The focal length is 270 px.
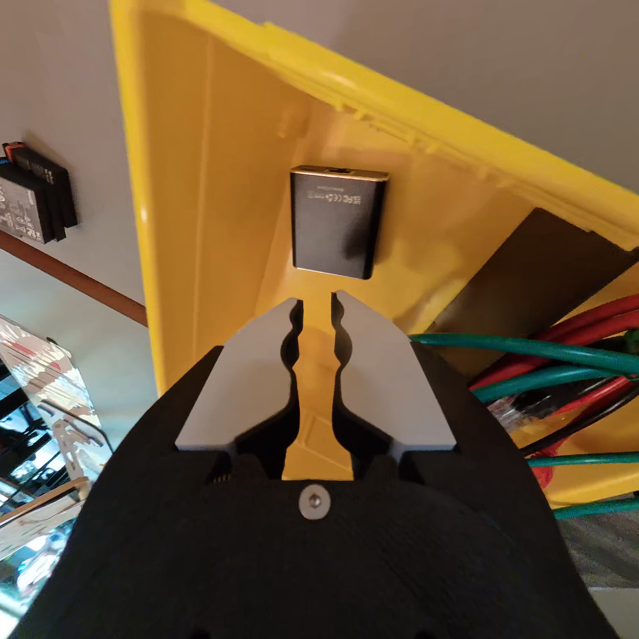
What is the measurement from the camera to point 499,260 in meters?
0.14

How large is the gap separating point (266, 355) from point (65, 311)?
15.52 inches

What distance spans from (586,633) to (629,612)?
3.18m

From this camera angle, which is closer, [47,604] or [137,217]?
[47,604]

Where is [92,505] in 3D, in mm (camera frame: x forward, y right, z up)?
(53, -45, -37)

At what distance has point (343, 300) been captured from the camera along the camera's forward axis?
11.9cm

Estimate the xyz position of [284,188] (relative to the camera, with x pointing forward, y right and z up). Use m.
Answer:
(0.166, -0.022, 0.081)

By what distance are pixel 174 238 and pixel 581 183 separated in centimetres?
12.0

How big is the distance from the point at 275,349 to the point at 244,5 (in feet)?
0.54

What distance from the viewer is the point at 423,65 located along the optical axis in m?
0.12

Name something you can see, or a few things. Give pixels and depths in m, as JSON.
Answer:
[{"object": "small black box", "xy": [333, 225], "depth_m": 0.152}, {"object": "yellow bin", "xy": [220, 207], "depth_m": 0.119}]

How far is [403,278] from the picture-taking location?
0.18 meters

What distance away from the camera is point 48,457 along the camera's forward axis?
119.74 inches

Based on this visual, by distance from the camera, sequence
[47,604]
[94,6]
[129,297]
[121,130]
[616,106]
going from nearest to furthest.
[47,604] < [616,106] < [94,6] < [121,130] < [129,297]

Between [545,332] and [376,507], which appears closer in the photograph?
[376,507]

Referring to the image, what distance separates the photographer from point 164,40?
0.07m

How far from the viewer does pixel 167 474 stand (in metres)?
0.06

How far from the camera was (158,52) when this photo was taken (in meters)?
0.07
